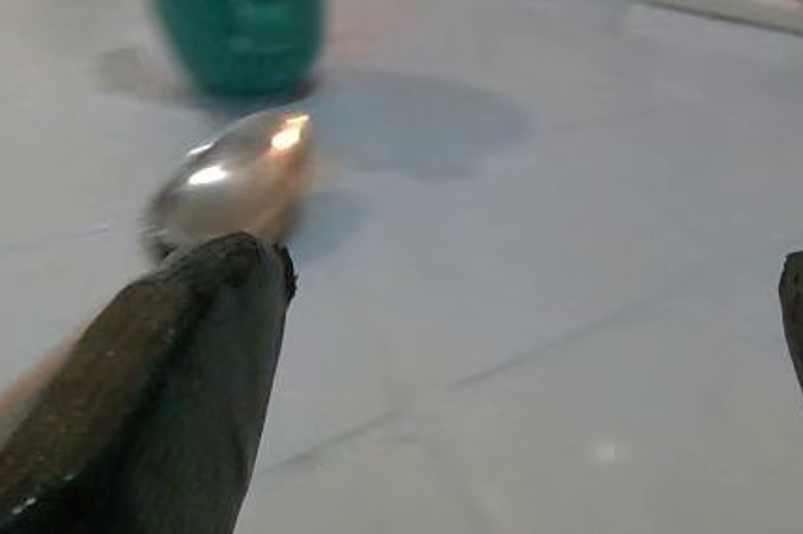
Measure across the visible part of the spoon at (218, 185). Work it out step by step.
Physical size ≈ 4.3 cm
Edges: (153, 196), (309, 171)
Size in pixels = √((309 − 153)² + (196 − 171)²) = 158 px
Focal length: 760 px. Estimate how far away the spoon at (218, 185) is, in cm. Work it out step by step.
Distance = focal length × physical size / size in pixels = 760 × 4.3 / 158 = 20.7 cm
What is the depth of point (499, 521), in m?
0.143
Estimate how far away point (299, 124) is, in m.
0.227
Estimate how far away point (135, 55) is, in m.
0.327
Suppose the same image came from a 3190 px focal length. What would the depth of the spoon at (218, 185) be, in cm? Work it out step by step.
Distance = focal length × physical size / size in pixels = 3190 × 4.3 / 158 = 86.8 cm
